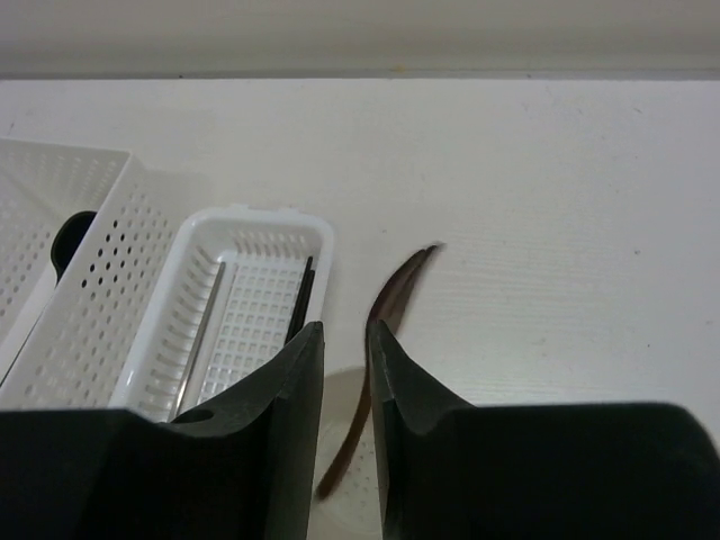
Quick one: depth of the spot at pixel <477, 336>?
11.1 inches
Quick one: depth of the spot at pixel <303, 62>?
17.2 inches
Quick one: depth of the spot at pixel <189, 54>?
17.6 inches
